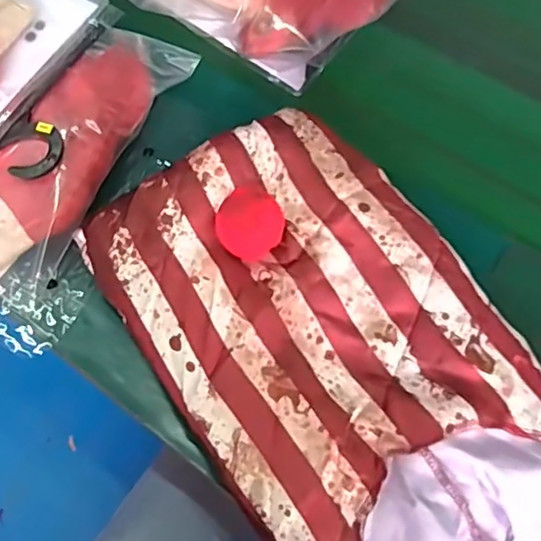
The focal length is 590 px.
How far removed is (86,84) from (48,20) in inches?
3.74

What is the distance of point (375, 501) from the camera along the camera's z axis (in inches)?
17.18

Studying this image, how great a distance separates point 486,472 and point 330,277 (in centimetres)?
16.4

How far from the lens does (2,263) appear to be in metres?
0.483

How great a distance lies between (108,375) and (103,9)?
1.116 feet

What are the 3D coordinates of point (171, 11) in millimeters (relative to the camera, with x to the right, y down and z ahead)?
(-113, -291, 632)

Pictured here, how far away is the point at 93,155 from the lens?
1.647ft

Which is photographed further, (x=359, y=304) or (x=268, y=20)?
(x=268, y=20)

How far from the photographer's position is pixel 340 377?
479 mm

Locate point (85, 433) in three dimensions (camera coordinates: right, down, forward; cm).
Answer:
(-37.9, 33.0, 115.8)

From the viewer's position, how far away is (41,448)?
1132 mm

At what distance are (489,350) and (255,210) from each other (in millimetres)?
196

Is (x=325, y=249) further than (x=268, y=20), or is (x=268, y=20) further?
(x=268, y=20)

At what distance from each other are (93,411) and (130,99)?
817 millimetres

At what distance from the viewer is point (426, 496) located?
43.8cm

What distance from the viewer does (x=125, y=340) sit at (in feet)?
1.648

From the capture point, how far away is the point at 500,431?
0.457 m

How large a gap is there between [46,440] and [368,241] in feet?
2.969

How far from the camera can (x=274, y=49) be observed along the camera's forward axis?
1.828ft

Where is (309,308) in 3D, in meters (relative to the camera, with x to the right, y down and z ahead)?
(0.025, 0.028, 0.484)
